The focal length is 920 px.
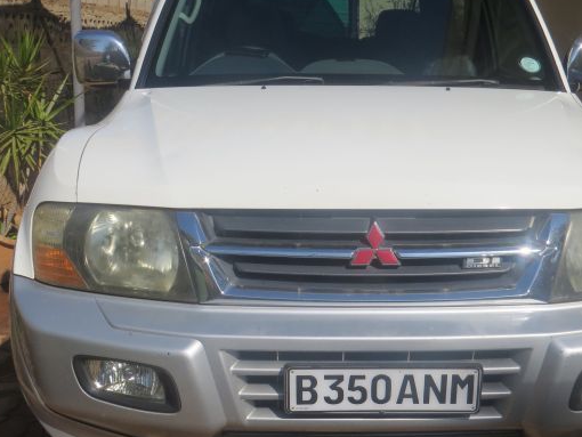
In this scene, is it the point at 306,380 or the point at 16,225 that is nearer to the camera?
the point at 306,380

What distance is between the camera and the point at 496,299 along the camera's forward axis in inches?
95.8

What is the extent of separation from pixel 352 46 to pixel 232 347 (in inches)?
67.6

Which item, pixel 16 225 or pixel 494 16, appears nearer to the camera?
pixel 494 16

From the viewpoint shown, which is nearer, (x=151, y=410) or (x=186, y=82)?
(x=151, y=410)

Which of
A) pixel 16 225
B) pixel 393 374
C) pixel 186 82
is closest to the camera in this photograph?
pixel 393 374

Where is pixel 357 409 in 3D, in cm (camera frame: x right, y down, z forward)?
(18, 51, 244)

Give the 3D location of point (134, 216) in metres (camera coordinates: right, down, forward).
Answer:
(-0.43, -0.01, 2.54)

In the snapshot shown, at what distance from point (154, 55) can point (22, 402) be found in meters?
1.61

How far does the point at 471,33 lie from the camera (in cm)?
384

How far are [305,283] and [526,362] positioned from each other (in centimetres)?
62

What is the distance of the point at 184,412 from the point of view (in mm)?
2444

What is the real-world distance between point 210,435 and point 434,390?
24.2 inches

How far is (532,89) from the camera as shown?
11.3ft

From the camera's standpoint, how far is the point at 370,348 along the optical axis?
2.38 metres

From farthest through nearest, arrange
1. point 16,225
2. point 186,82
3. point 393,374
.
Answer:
point 16,225 > point 186,82 > point 393,374

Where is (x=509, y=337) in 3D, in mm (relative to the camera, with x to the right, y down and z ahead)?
(571, 310, 2364)

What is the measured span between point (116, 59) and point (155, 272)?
1.45m

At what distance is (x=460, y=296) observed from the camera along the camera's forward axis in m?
2.45

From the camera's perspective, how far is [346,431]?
248cm

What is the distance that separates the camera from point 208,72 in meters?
3.59

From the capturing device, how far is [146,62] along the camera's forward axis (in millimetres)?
3630

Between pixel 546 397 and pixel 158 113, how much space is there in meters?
1.54
